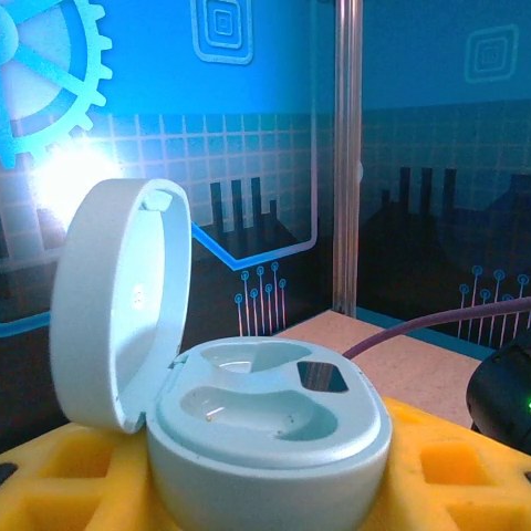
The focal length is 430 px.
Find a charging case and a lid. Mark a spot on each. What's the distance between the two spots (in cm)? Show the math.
Charging case: at (241, 469), depth: about 5.3 cm
Lid: at (118, 260), depth: about 5.5 cm
Gap in the image plane: about 3.0 cm
Depth gap = 5.5 - 5.3 = 0.2 cm
Total distance = sqrt(gap in the image plane^2 + depth gap^2) = sqrt(3.0^2 + 0.2^2) = 3.0 cm
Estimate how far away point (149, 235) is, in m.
0.090
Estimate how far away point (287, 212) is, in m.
0.815
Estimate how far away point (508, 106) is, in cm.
64.8
